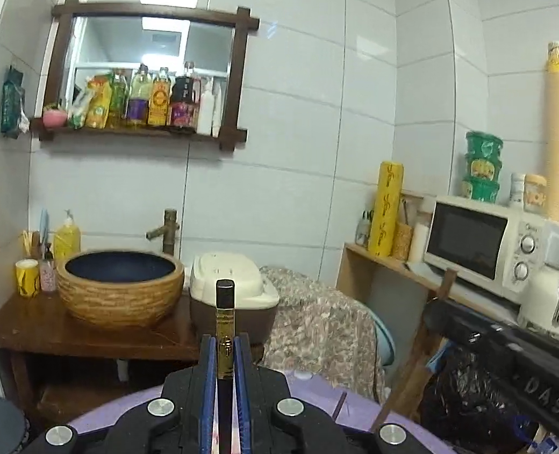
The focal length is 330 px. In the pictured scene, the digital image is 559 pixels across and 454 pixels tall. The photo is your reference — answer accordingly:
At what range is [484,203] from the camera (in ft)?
2.849

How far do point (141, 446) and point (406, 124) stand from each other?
151.3 cm

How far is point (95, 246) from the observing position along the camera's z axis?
105.8 centimetres

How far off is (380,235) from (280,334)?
1.913 feet

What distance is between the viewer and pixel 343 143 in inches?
52.98

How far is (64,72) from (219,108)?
0.600 m

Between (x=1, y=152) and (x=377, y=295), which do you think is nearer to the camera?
(x=1, y=152)

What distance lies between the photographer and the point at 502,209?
0.803 meters

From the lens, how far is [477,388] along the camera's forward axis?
0.658 metres

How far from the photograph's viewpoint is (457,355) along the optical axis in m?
0.744

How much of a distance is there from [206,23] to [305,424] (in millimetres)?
1312

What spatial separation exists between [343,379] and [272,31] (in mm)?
1282

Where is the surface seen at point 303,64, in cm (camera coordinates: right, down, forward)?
(11.9, -65.8, 122.7)

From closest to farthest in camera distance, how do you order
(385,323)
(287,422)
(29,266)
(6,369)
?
1. (287,422)
2. (6,369)
3. (29,266)
4. (385,323)

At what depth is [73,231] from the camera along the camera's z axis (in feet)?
3.210

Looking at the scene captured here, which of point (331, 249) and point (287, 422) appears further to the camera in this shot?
point (331, 249)

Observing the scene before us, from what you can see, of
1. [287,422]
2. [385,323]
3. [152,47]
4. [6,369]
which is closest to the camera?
[287,422]

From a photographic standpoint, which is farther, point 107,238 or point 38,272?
point 107,238

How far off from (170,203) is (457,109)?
114.6 centimetres

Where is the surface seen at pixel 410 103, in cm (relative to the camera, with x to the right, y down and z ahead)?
(59.4, -55.1, 131.6)

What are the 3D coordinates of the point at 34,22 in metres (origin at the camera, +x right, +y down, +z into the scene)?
(-0.751, -0.716, 0.702)

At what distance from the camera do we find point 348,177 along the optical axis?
4.521 feet

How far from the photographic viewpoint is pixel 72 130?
2.951ft
